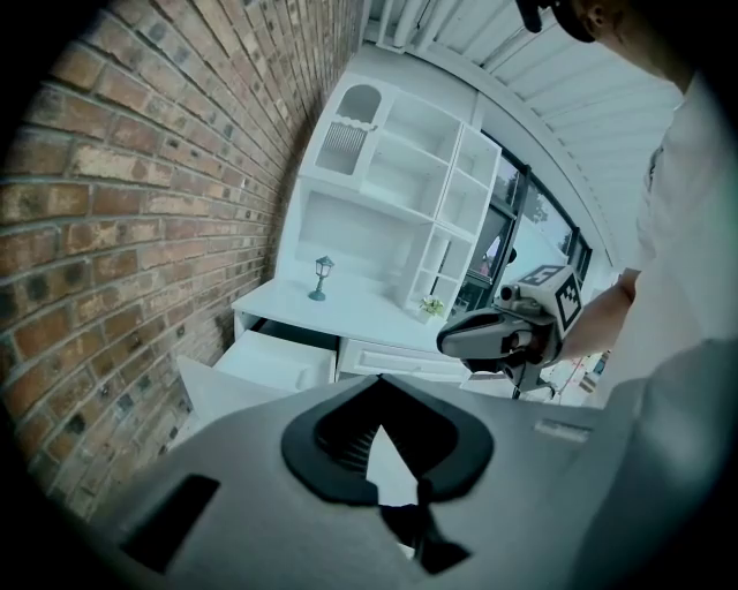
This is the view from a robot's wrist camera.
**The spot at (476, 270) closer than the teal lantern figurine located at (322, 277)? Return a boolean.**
false

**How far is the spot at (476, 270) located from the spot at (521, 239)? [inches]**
30.5 in

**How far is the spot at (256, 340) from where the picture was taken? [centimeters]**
56.1 cm

